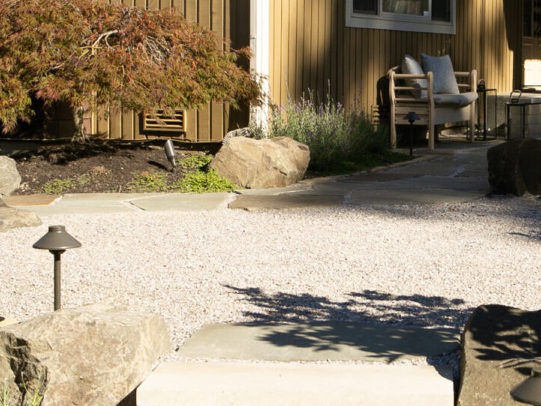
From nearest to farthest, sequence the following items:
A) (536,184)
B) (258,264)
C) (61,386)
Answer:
(61,386) → (258,264) → (536,184)

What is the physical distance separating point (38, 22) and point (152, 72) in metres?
0.91

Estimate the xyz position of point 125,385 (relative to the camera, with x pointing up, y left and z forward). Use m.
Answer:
(-0.61, 0.48, 4.32)

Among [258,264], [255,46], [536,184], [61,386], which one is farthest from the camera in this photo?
[255,46]

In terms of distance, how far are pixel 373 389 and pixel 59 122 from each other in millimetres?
6691

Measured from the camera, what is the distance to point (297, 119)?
9.97 metres

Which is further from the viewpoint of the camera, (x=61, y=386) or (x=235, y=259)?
(x=235, y=259)

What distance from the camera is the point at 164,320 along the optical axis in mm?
4878

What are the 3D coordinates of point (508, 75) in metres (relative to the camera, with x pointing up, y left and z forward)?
(1.47, -2.74, 14.27)

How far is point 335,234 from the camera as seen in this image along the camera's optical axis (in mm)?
7033

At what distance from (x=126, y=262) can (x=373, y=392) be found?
2.45m

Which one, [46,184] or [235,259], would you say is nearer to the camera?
[235,259]

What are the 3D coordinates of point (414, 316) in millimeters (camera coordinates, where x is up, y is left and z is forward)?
(-474, -602, 5229)

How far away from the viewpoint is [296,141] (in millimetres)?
9600

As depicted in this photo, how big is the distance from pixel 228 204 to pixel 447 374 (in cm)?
400

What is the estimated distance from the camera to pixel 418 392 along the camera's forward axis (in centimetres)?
414

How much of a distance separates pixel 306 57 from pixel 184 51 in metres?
1.47

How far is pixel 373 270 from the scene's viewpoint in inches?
241

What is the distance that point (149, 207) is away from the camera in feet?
26.6

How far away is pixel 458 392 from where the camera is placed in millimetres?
4219

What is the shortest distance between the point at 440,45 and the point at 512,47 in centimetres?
194

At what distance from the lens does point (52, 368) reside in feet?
13.7

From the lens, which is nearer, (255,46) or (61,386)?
(61,386)
